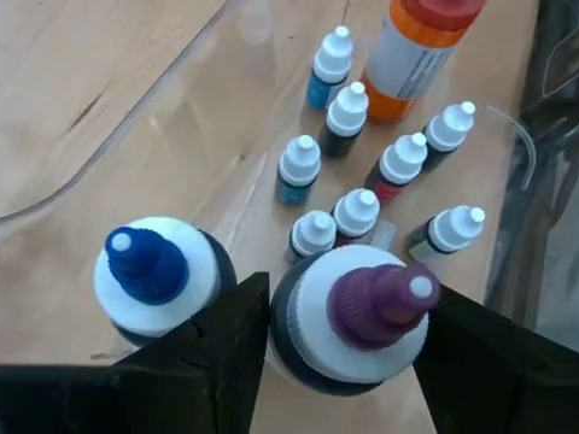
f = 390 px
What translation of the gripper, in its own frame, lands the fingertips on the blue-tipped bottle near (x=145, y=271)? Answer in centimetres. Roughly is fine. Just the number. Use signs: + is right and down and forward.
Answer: -4, -2, -3
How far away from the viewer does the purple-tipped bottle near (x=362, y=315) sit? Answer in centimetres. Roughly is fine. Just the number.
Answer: 7
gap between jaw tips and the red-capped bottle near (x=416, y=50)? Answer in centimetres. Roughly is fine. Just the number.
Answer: 12
